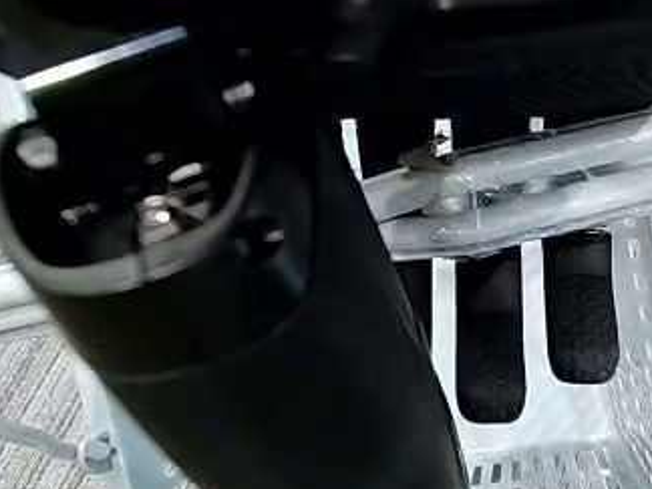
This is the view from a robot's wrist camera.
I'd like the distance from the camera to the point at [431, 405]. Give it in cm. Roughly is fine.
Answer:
Looks like 8 cm.
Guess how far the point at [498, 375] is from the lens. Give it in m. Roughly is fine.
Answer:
That's 0.13 m.
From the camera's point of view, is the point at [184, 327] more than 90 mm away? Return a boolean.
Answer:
false
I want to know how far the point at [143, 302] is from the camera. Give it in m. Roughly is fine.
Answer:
0.06 m, roughly.
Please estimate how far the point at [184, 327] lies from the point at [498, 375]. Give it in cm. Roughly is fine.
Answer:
Somewhere around 9 cm.
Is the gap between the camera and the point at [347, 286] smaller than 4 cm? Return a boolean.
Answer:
false
